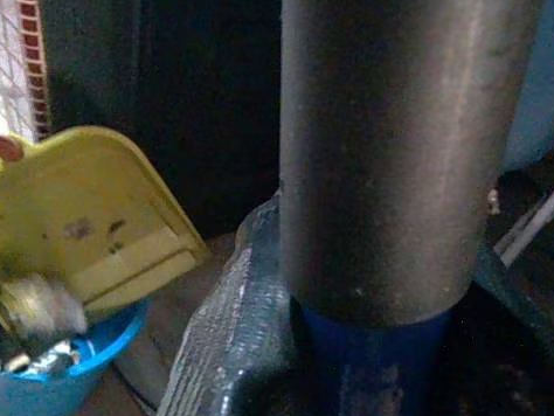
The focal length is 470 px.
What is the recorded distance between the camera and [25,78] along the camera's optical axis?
667 millimetres

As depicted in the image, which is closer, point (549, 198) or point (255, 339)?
point (255, 339)

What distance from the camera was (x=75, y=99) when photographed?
27.85 inches

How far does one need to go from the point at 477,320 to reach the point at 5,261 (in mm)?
710

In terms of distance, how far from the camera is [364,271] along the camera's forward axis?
2.14 inches

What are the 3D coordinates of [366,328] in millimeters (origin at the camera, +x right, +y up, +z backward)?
(11, -15, -58)

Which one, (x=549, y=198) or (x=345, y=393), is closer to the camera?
(x=345, y=393)

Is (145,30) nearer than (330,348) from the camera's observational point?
No

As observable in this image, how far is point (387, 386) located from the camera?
2.53 inches

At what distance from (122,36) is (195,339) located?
27.15 inches

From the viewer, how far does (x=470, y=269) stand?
0.194ft

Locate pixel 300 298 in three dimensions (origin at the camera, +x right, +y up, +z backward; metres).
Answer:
(0.003, -0.012, -0.061)

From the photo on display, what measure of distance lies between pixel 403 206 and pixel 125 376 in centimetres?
92.6

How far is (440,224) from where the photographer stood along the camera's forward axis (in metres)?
0.052

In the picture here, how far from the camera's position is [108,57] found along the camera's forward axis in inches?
26.87

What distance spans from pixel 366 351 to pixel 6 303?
709mm

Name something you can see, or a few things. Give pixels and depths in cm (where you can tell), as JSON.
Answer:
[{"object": "yellow dustpan", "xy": [81, 224], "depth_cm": 67.7}, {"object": "blue bucket", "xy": [5, 389]}]

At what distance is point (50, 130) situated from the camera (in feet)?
2.393
